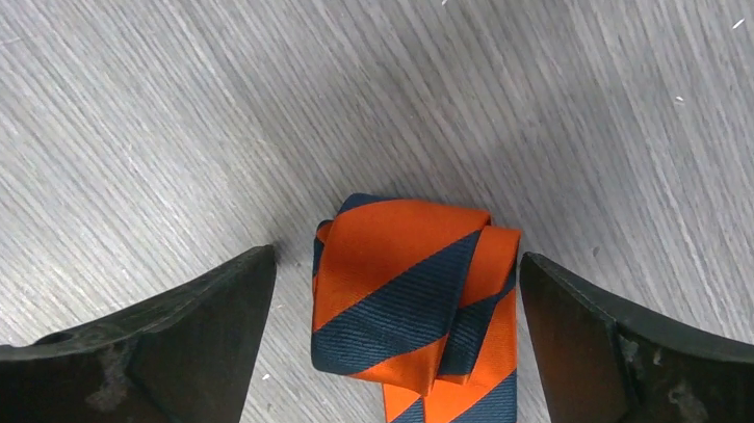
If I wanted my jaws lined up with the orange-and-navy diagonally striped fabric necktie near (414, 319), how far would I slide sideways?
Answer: right by 0.6 cm
